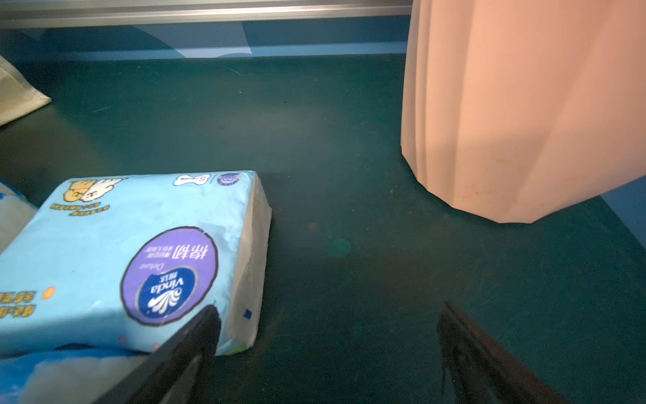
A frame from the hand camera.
> A stop to keep the flowerpot from being dragged toward the gripper should go on which side of the flowerpot, right or left, in the camera's view?
left
> To push the flowerpot closer to the paler tissue pack, which way in the camera image should the gripper shove it, right or left?
left
> Would a small rightward shift of the gripper, as seen by the wrist camera, take it toward or away from the paler tissue pack?
away from
> If a gradient fades the image to black at its bottom edge, which of the flowerpot or the paler tissue pack would be dimmed more?
the paler tissue pack
